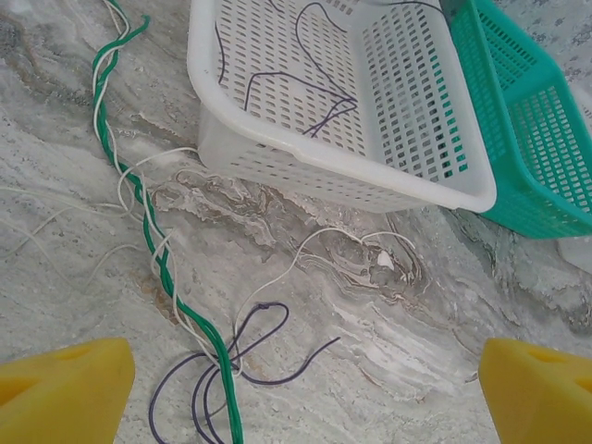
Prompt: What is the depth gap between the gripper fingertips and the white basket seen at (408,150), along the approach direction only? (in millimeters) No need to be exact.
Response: ~297 mm

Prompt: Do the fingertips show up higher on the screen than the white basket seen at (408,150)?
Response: No

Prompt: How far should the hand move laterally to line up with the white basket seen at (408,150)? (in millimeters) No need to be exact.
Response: Right: 105 mm

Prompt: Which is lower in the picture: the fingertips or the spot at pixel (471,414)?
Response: The spot at pixel (471,414)

